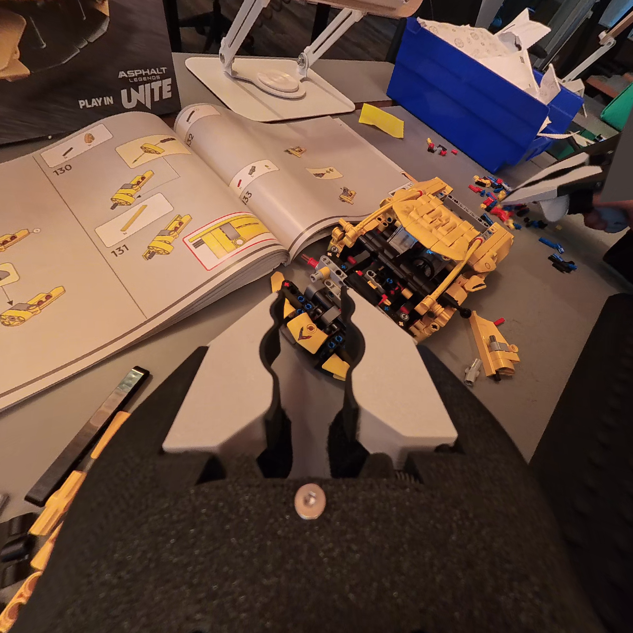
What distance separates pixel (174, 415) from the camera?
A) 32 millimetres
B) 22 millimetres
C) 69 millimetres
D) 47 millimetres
C) 69 millimetres
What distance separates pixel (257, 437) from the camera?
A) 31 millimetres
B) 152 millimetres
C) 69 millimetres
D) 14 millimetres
C) 69 millimetres
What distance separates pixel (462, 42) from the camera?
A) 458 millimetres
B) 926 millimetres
A) 458 millimetres
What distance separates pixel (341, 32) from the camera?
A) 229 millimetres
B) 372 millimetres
B) 372 millimetres
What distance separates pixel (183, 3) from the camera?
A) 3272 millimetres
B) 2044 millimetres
B) 2044 millimetres
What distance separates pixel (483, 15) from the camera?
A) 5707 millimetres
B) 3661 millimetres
B) 3661 millimetres
